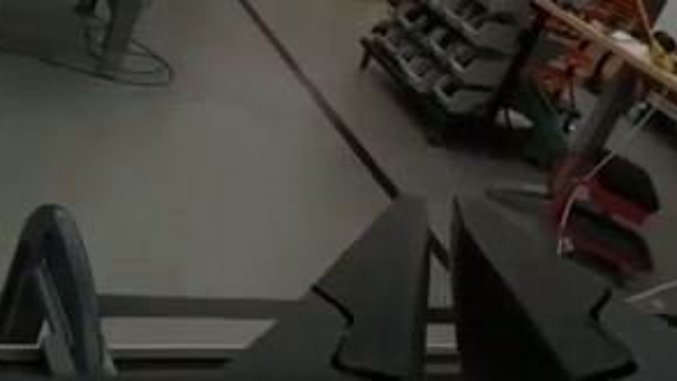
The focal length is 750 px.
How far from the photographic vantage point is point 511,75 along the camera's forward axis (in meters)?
3.40

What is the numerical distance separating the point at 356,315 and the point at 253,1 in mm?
4195

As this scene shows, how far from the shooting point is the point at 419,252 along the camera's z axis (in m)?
0.09

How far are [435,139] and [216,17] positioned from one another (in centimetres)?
124.2

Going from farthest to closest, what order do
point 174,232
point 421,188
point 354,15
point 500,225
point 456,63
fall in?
point 354,15, point 456,63, point 421,188, point 174,232, point 500,225

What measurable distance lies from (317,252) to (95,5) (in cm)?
155.4

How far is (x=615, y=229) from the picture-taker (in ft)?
9.77

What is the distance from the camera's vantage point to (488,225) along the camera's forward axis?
0.304ft

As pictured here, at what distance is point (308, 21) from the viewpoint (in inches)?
163.55

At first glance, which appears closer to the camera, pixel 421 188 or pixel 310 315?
pixel 310 315

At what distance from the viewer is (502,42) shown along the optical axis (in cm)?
331.1

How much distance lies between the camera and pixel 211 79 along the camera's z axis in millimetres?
2965

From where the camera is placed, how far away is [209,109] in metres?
2.74

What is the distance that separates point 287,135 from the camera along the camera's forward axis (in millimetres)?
2820

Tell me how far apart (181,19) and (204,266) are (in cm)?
179.0

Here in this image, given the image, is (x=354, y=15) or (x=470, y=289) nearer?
(x=470, y=289)

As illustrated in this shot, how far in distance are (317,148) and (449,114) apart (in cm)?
83.5

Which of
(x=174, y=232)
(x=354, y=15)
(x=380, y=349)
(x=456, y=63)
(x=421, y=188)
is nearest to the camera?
(x=380, y=349)

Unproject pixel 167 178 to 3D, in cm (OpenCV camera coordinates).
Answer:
(-49.9, -3.9, 223.8)

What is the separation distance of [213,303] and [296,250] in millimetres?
401

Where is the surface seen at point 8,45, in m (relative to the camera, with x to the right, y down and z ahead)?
(-1.107, -0.492, 2.525)

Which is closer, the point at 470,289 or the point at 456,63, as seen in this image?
the point at 470,289

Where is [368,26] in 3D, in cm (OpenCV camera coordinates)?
(18.6, -100.1, 448.4)
